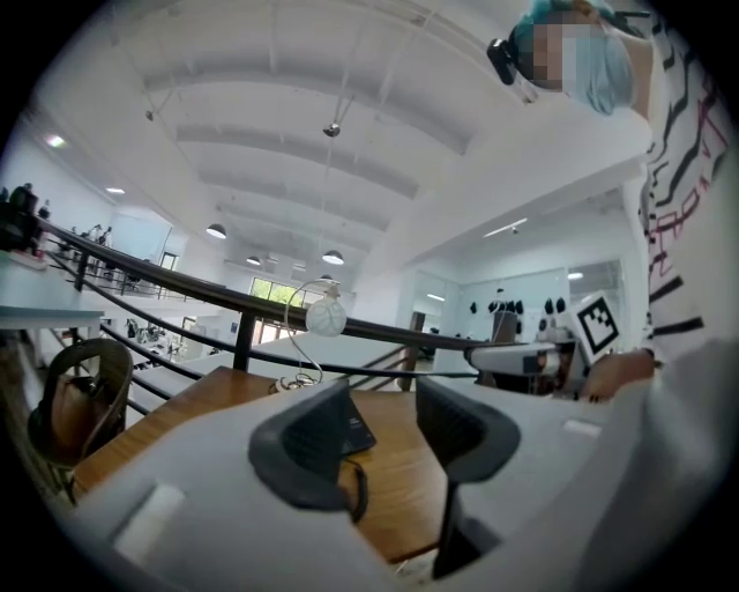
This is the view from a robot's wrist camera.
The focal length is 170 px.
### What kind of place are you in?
I'm in a bright, white indoor space with a high ceiling, next to a dark railing.

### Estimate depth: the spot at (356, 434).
Depth: 0.34 m.

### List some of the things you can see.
Wooden table, railing, round pale lamp, chair, hanging lights, black-and-white marker, person in a mask

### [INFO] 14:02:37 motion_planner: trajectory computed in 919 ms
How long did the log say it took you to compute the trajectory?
The log says the trajectory was computed in 919 ms.

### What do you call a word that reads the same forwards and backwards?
A palindrome

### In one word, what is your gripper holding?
Nothing

